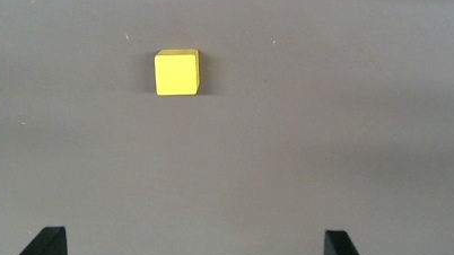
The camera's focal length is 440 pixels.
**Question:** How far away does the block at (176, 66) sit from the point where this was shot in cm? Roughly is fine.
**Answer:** 53 cm

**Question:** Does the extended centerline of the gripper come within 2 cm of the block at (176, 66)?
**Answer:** No

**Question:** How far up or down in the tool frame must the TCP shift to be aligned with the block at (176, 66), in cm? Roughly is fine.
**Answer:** Up 4 cm

